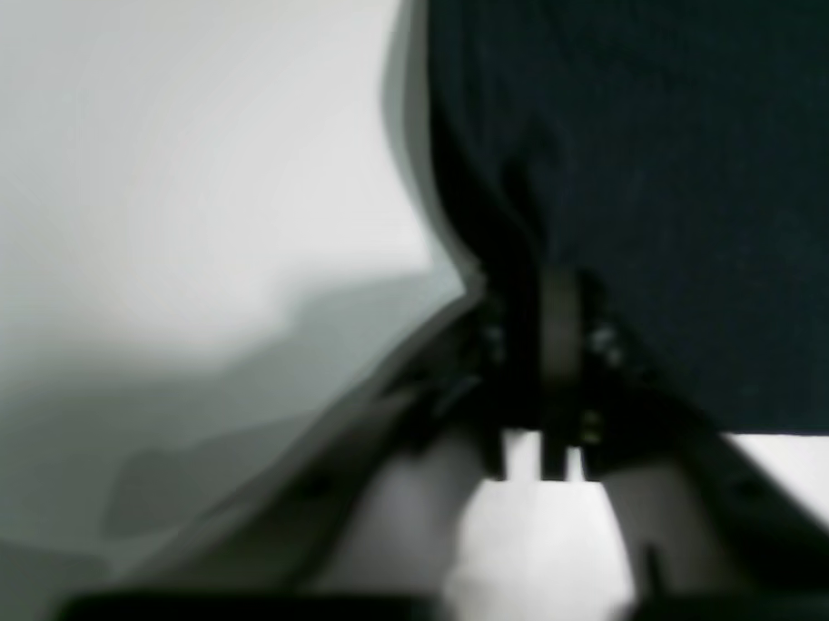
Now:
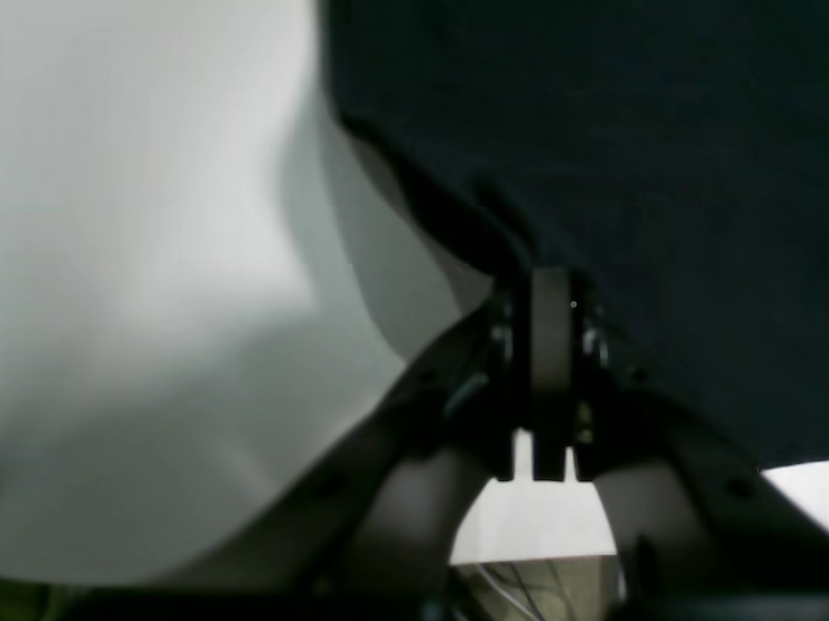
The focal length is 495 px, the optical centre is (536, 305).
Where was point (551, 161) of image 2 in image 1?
[622, 147]
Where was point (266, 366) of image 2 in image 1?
[103, 376]
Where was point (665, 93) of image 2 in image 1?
[770, 97]
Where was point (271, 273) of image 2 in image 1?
[146, 221]
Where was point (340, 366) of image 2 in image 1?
[238, 395]
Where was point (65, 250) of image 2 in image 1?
out of view
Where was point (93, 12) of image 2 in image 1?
out of view
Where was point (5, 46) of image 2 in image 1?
out of view
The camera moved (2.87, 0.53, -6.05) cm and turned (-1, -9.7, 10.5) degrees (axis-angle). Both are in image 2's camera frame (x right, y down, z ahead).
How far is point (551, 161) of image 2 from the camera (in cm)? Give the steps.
Match in image 1: (622, 147)
Lens distortion: small
With the camera's turn undone = (622, 147) rotated by (1, 9.7, -10.5) degrees = (679, 109)
Parallax in x = 679 − 551 = 128 px
Pixels from centre = 679 − 536 = 143 px
Depth = (focal length × move right − pixels from centre × move ahead) / parallax = (495 × 2.87 − 143 × (-6.05)) / 128 = (1420.65 − (-865.15)) / 128 = 2285.8 / 128 = 17.9 cm
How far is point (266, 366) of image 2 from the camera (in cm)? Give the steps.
Match in image 1: (103, 376)
Lens distortion: small
With the camera's turn undone = (103, 376) rotated by (1, 9.7, -10.5) degrees = (250, 421)
Parallax in y = 421 − 366 = 55 px
Pixels from centre = 421 − 305 = 116 px
Depth = (focal length × move down − pixels from centre × move ahead) / parallax = (495 × 0.53 − 116 × (-6.05)) / 55 = (262.35 − (-701.8)) / 55 = 964.15 / 55 = 17.5 cm
